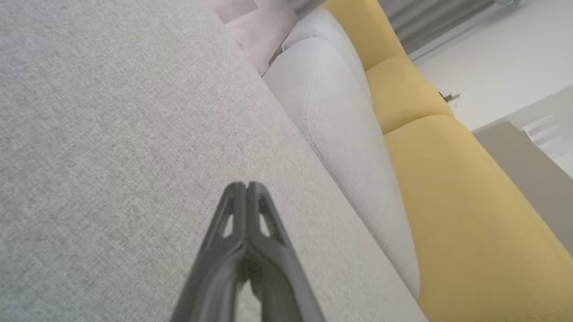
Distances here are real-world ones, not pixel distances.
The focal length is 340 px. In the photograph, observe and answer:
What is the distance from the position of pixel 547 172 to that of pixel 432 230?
0.699 m

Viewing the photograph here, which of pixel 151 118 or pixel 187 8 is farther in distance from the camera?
pixel 187 8

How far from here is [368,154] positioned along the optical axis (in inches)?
34.81

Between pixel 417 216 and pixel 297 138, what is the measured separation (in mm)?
853

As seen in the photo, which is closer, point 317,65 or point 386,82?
point 317,65

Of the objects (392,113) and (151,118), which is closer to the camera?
(151,118)

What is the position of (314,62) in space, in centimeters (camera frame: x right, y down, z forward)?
(8.6, -31.4, 111.7)

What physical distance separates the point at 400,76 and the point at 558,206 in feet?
4.032

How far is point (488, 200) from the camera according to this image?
1054mm

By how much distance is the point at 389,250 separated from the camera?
0.761m

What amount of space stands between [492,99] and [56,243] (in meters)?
2.336

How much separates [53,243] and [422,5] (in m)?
3.836

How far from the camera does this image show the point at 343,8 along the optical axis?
8.703 feet

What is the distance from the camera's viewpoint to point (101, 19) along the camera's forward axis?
0.210 meters

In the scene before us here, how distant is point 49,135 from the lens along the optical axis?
143 millimetres

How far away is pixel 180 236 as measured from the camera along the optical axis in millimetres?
181

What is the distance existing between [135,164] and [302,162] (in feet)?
0.787

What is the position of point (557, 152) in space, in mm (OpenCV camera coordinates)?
(1318, -38, 1787)

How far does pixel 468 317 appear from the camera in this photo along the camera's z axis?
2.631ft

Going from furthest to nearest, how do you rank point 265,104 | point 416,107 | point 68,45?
point 416,107 > point 265,104 > point 68,45

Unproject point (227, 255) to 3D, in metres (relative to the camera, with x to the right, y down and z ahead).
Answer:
(-0.013, 0.021, 0.074)

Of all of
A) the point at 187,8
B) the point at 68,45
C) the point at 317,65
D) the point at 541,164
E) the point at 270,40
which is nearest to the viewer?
the point at 68,45

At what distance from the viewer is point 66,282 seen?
0.125 m
